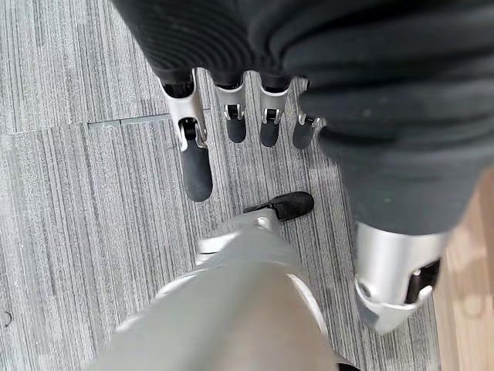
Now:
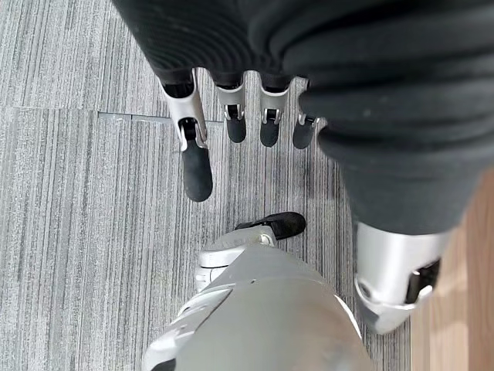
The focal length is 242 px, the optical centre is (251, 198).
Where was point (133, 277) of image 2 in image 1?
[156, 273]
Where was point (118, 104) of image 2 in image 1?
[104, 112]
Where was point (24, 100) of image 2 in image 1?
[16, 126]
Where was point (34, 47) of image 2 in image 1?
[12, 71]
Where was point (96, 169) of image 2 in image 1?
[99, 179]
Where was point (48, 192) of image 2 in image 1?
[60, 210]
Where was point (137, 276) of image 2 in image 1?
[159, 272]
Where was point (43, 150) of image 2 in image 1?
[46, 170]
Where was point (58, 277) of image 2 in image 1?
[88, 285]
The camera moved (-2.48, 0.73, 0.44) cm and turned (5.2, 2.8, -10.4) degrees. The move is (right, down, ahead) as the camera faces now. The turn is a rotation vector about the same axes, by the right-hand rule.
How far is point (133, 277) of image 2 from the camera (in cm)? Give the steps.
Same point in image 1: (156, 273)
Lens distortion: small
Corrected for the turn = (156, 273) rotated by (-5.2, -2.8, 10.4) degrees = (124, 279)
Parallax in x = 124 - 133 = -9 px, too small to triangulate
Estimated depth ≈ 58.9 cm
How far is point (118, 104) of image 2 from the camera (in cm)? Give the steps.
Same point in image 1: (104, 112)
Lens distortion: small
Corrected for the turn = (104, 112) rotated by (-5.2, -2.8, 10.4) degrees = (109, 108)
Parallax in x = 109 - 118 = -9 px, too small to triangulate
Estimated depth ≈ 61.7 cm
